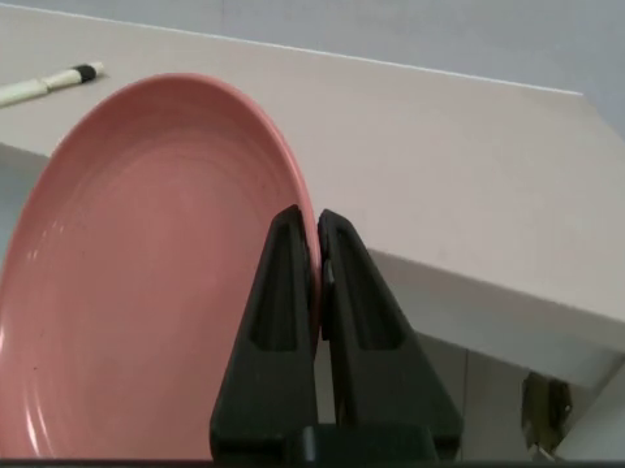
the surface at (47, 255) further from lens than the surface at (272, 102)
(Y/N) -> N
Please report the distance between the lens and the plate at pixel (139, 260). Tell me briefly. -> About 17 cm.
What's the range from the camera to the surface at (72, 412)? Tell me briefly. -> About 16 cm from the camera.
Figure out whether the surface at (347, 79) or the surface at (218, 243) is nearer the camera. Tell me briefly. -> That would be the surface at (218, 243).
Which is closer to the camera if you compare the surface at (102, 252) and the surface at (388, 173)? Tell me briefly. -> The surface at (102, 252) is in front.
